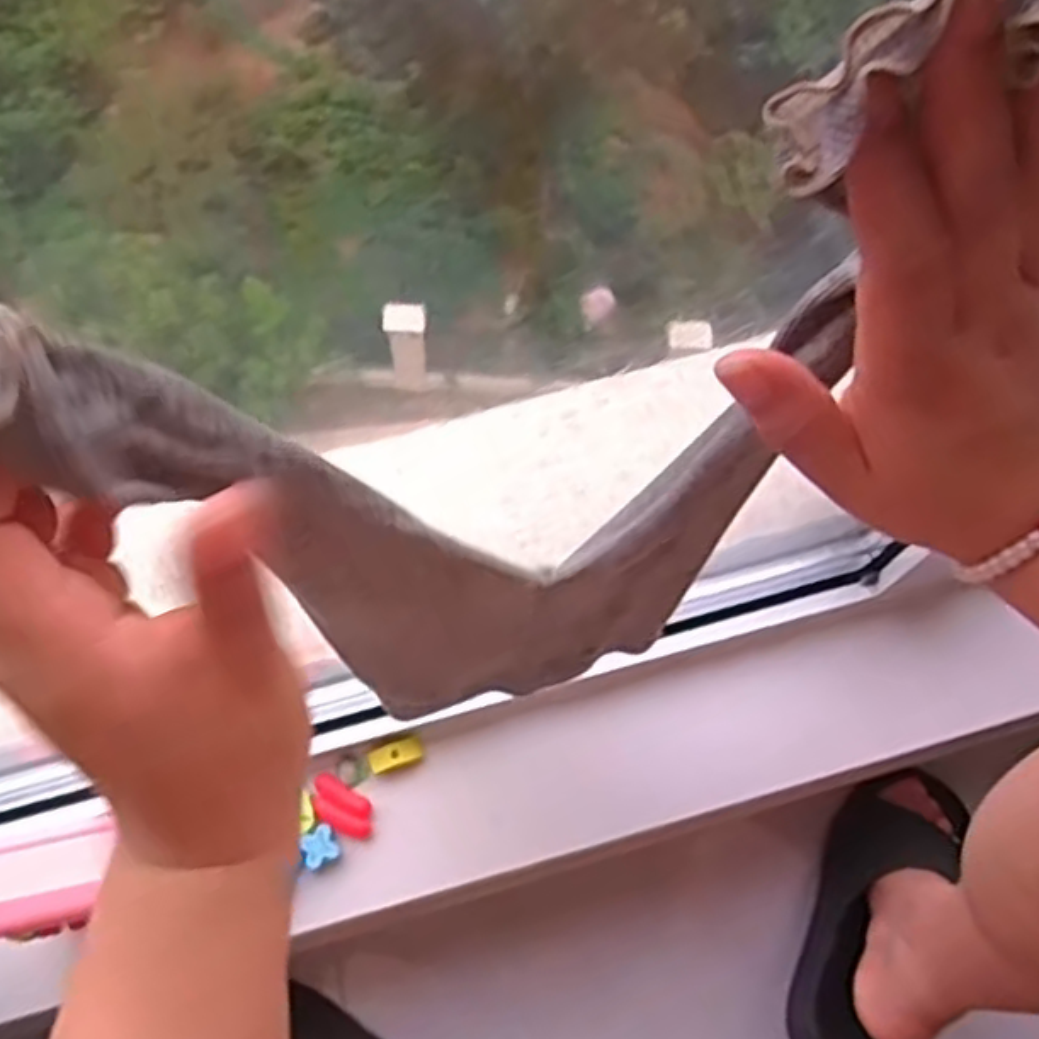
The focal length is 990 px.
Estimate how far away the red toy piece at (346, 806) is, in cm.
70.7
